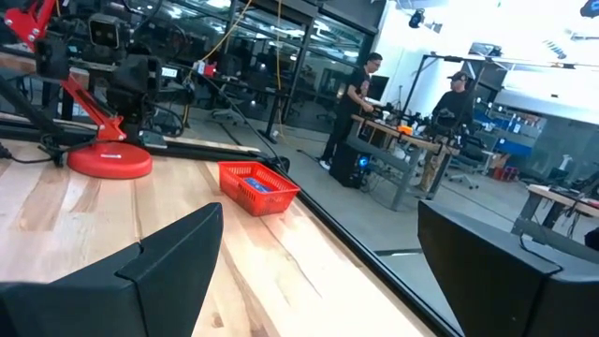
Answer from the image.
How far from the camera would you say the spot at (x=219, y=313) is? 0.34 m
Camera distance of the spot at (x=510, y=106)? 4.91 m
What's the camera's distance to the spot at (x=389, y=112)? 3.71 m
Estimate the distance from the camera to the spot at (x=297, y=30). 4.77 m
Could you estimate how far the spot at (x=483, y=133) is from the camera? 5.05 m
